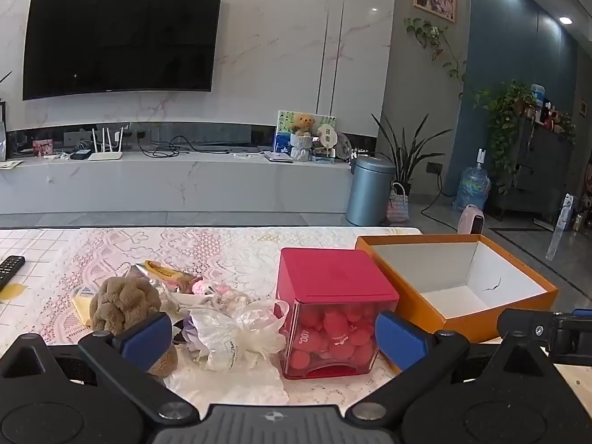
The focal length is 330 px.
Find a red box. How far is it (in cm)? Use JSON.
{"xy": [337, 292], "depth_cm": 33.1}
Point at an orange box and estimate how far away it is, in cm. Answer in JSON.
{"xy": [457, 283], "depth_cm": 58.2}
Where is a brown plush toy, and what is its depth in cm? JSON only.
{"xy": [128, 300], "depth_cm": 28.7}
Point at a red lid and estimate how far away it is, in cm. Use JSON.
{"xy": [322, 275], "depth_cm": 35.9}
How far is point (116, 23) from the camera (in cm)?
142.2
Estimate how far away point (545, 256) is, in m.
1.82
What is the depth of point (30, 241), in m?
0.56
